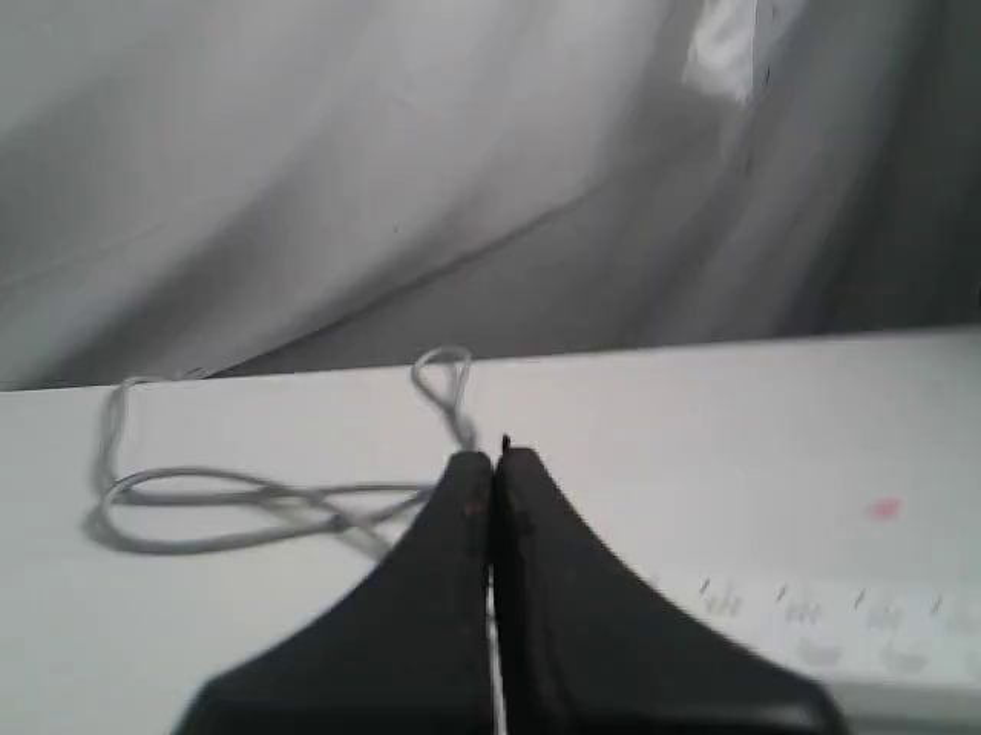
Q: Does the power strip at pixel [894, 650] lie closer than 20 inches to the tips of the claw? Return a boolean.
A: true
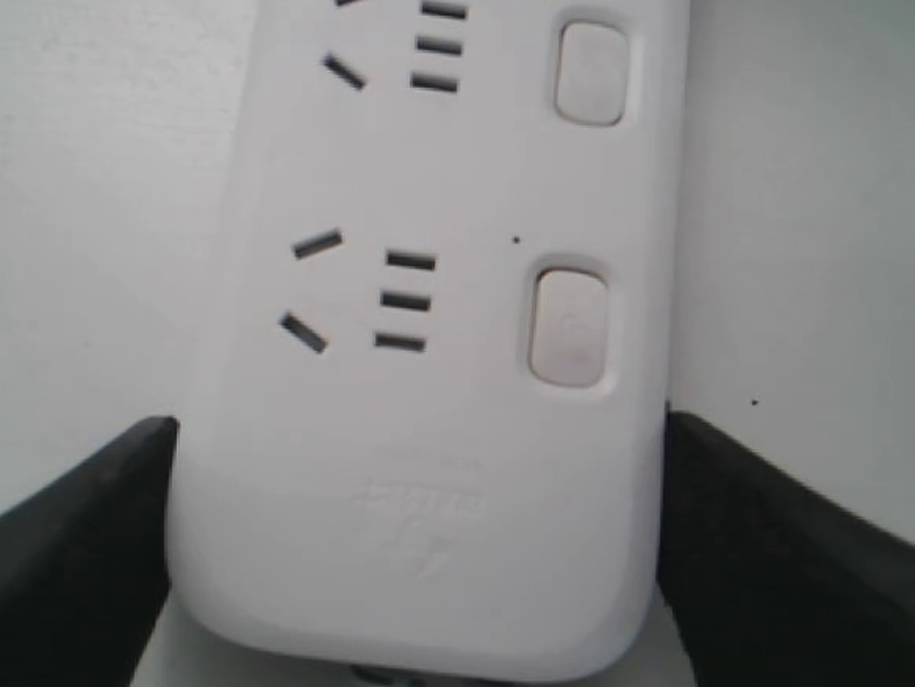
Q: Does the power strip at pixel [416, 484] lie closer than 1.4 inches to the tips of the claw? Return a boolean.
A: true
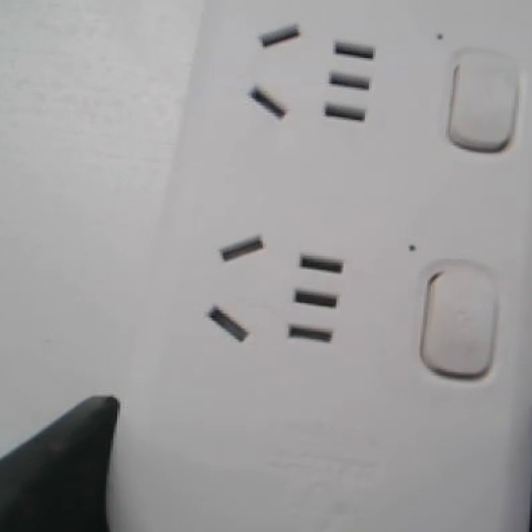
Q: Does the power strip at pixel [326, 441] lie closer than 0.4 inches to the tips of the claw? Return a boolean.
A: false
